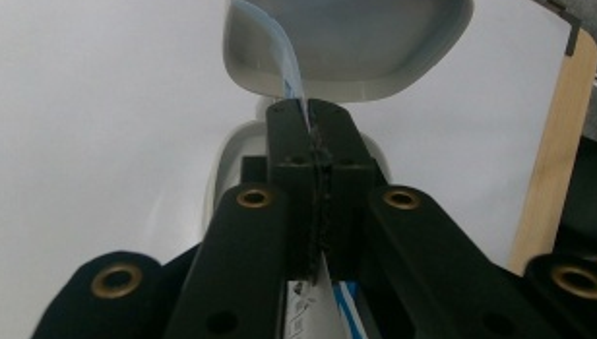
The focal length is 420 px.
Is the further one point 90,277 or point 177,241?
point 177,241

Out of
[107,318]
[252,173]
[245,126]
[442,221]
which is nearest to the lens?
[107,318]

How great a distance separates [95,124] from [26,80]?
0.052 meters

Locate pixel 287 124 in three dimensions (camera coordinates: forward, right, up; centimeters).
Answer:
(11.0, -0.3, 1.2)

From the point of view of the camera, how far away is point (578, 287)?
6.5cm

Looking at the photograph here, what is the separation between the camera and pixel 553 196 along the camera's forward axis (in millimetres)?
328

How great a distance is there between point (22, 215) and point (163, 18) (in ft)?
0.508

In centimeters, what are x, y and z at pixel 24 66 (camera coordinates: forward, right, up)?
(25.1, -17.3, 6.5)

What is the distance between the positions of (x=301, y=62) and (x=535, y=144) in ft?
0.825

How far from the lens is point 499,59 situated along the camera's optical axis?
1.128ft

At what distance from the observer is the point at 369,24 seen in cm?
13.7

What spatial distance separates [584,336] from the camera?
5.7cm

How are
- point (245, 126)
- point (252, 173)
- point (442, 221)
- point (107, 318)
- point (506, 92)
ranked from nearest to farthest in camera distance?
point (107, 318)
point (442, 221)
point (252, 173)
point (245, 126)
point (506, 92)

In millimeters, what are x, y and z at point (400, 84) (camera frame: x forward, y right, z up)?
(166, 40, 34)

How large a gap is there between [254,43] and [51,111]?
0.176m

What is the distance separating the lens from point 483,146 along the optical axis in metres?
0.318

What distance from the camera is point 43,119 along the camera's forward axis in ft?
0.807

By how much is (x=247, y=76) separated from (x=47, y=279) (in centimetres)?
16.6

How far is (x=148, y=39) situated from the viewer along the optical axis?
0.904 ft

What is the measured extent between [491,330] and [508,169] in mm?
292

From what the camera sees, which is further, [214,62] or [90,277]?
[214,62]

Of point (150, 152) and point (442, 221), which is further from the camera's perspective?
point (150, 152)

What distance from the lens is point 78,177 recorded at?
0.243 meters
